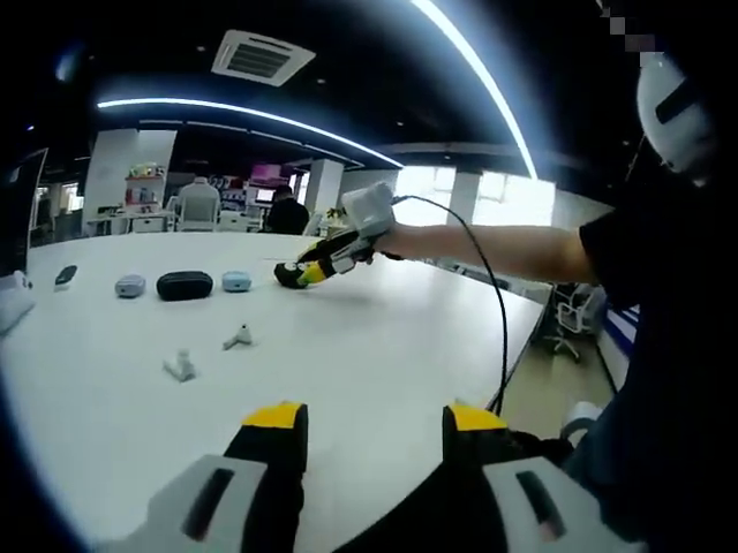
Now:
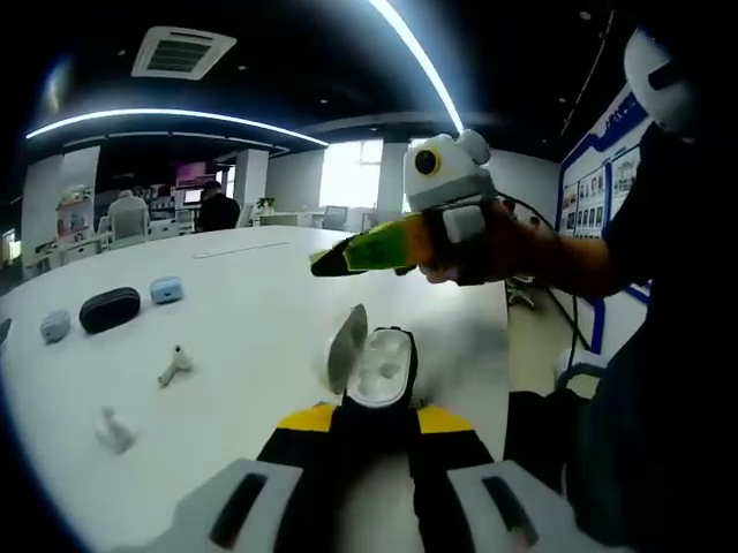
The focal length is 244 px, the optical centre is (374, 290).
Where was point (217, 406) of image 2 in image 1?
[267, 370]
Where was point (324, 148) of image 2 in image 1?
[398, 168]
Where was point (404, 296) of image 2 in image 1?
[434, 325]
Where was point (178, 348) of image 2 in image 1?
[244, 326]
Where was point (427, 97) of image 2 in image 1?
[499, 132]
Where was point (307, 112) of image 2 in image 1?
[383, 132]
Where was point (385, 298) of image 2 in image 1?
[418, 324]
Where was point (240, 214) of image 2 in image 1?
[309, 222]
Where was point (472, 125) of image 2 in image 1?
[542, 163]
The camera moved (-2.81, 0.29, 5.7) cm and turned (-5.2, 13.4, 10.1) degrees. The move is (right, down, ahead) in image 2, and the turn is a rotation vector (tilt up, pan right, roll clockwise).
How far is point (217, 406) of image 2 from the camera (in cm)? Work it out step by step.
Match in image 1: (267, 370)
Lens distortion: too large to triangulate
Estimated depth ≈ 10.7 cm
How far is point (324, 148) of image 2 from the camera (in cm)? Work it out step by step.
Match in image 1: (398, 168)
Lens distortion: too large to triangulate
Estimated depth ≈ 533.3 cm
